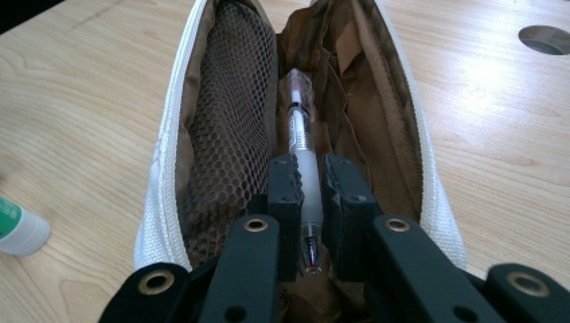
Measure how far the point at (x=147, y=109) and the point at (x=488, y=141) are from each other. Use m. 0.28 m
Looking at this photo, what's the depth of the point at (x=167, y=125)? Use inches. 4 in
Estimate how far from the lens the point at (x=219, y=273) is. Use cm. 6 cm
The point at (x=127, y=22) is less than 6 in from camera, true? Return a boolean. false
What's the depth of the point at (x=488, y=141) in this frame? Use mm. 217 mm
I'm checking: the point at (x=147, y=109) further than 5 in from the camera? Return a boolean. true
